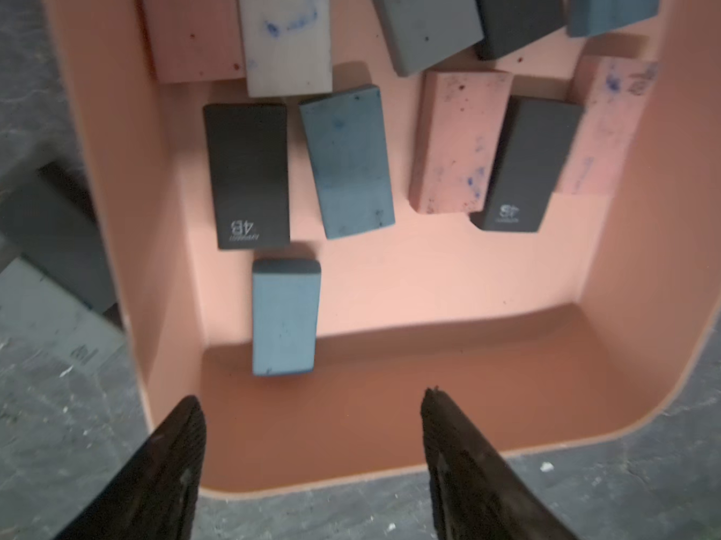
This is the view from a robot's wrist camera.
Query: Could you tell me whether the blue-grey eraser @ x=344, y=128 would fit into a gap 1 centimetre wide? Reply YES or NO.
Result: NO
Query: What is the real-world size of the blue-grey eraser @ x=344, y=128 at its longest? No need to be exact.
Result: About 4 centimetres
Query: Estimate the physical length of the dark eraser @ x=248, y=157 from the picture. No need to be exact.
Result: About 4 centimetres
